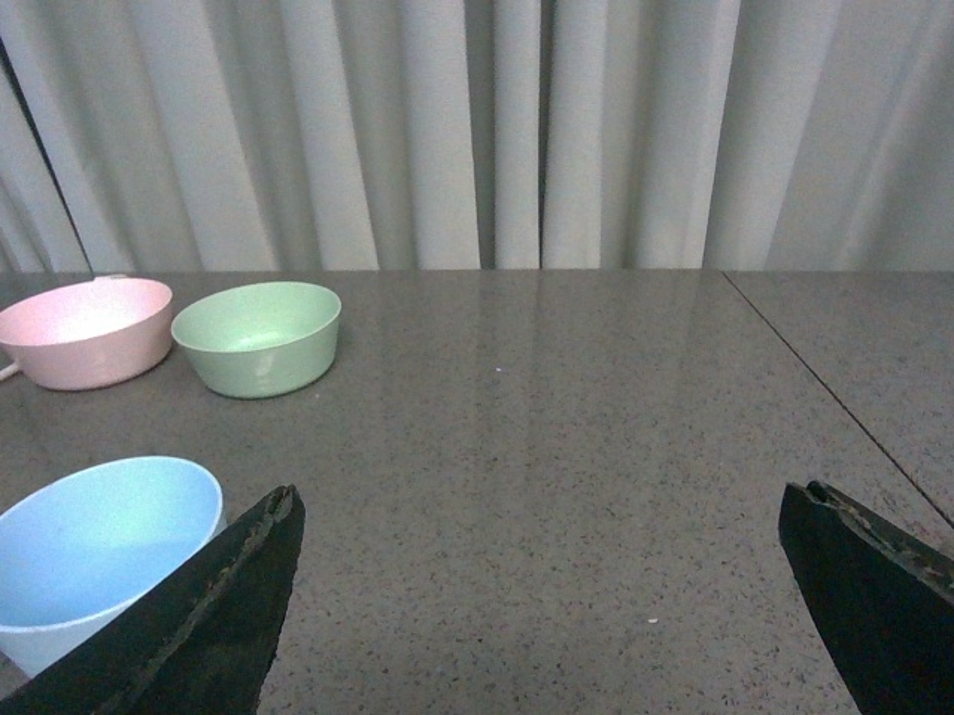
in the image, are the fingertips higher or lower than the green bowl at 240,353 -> Lower
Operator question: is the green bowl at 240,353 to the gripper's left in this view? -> Yes
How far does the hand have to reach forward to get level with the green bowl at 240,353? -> About 253 mm
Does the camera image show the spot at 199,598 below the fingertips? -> Yes
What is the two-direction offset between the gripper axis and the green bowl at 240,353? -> 160 mm to the left and 113 mm down
